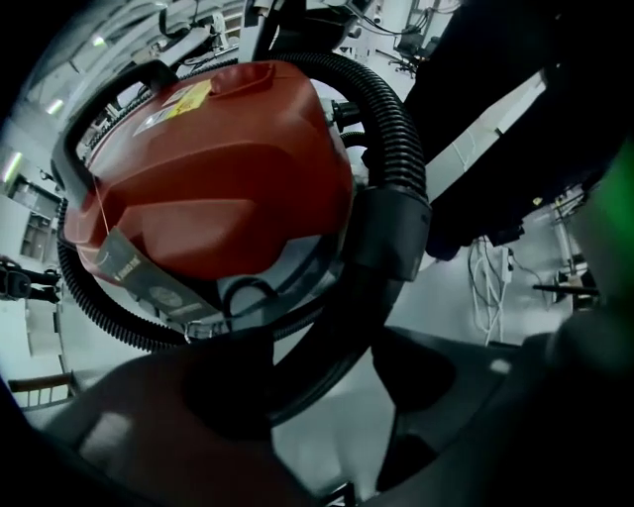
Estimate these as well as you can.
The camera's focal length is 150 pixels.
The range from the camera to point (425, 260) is 0.46 m.
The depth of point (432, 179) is 0.53 m.
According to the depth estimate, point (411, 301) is 0.44 m from the camera.
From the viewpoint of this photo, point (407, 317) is 0.42 m away.
